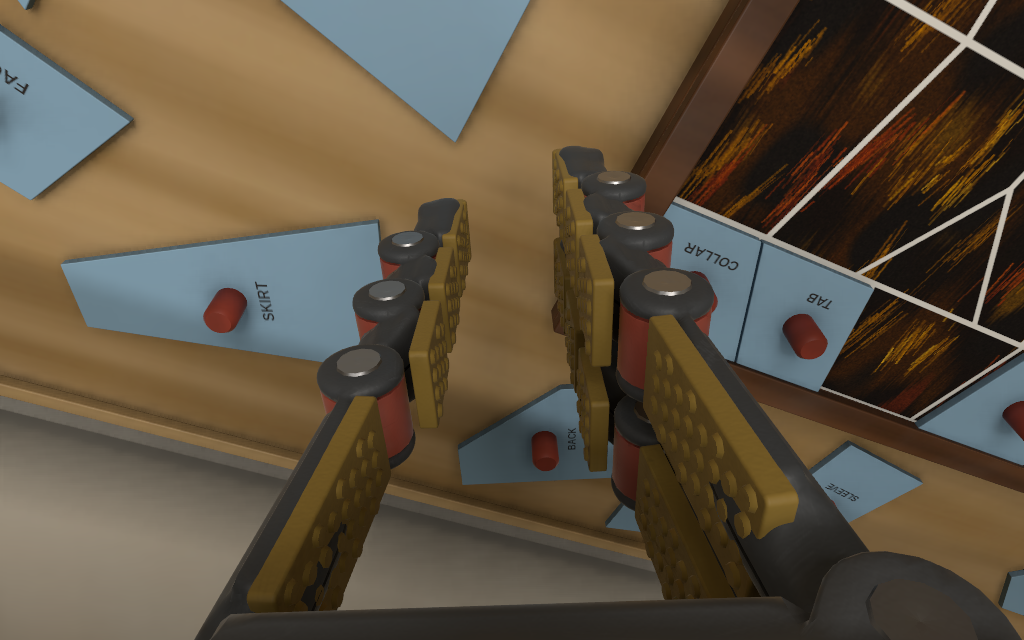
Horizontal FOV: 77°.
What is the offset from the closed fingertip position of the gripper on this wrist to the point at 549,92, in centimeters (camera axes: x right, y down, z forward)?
(1.3, -6.4, 5.9)

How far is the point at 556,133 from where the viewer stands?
0.23m

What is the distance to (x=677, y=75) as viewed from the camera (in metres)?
0.22

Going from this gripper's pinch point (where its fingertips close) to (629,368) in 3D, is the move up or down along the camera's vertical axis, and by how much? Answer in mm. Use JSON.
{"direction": "down", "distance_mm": 25}

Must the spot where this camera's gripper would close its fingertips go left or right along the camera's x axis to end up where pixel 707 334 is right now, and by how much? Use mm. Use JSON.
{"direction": "right", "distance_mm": 32}

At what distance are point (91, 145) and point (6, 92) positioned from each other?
0.094ft

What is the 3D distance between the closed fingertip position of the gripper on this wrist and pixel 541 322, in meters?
0.12

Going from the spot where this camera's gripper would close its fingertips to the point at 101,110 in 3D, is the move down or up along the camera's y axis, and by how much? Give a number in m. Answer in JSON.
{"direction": "up", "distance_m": 0.056}

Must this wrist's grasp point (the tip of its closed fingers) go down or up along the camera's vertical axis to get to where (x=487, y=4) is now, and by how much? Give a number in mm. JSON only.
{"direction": "up", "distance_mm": 85}

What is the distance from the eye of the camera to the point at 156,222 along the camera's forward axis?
0.25 m

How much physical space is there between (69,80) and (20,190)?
0.05m

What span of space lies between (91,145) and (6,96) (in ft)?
0.09

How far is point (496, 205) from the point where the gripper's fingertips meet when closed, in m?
0.09

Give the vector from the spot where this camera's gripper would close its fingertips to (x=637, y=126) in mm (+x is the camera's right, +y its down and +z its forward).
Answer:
(46, -54, 67)

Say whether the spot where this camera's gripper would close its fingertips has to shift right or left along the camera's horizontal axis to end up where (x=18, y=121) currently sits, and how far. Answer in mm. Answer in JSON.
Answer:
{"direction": "left", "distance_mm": 173}

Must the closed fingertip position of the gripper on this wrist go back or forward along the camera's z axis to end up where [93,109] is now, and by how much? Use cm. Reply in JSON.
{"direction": "forward", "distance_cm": 5.5}

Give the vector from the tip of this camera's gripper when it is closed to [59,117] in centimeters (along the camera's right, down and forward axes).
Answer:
(-15.8, -5.4, 5.6)

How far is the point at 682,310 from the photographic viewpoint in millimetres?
97

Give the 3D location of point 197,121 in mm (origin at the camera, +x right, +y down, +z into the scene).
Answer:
(-113, -71, 230)

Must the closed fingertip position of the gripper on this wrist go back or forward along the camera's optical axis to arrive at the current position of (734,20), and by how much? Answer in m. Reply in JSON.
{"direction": "forward", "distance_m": 0.031}
